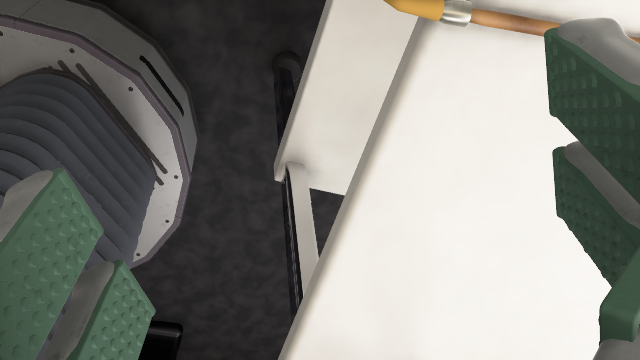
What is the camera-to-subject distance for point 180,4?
1.151 m

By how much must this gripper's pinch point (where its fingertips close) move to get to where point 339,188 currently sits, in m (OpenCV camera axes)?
(0.032, 0.011, 0.762)

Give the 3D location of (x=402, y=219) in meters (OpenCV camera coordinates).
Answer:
(0.066, 0.031, 0.436)

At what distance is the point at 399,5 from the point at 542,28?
0.096 meters

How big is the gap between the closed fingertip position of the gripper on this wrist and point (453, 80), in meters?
0.265

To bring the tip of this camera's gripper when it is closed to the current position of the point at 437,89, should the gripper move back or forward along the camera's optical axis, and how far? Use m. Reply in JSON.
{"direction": "forward", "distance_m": 0.241}

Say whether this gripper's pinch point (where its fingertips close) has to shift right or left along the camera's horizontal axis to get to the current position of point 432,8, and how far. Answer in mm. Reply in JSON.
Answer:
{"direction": "right", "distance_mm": 68}

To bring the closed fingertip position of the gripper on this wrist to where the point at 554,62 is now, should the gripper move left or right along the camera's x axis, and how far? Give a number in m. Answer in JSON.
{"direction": "right", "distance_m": 0.049}

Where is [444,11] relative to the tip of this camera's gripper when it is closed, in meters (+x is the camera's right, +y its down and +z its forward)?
(0.076, -0.105, 0.197)

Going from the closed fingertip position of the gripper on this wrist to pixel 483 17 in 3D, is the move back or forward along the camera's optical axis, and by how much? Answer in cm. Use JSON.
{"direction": "forward", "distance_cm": 20.4}

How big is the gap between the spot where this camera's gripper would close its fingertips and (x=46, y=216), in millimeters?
63

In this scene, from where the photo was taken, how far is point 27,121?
2.571 feet

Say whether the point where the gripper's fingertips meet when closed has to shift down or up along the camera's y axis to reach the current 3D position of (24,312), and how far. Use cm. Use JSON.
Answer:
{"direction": "down", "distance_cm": 2.3}

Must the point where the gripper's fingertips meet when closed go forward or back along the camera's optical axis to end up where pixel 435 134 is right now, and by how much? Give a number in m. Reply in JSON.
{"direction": "forward", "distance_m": 0.260}

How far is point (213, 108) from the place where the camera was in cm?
128.5

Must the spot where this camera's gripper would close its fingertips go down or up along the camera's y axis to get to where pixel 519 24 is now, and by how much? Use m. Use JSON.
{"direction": "up", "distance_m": 0.101}

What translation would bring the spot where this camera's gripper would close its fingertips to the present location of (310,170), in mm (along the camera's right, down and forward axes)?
(-15, -18, 738)

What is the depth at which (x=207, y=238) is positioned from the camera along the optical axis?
148.9 centimetres
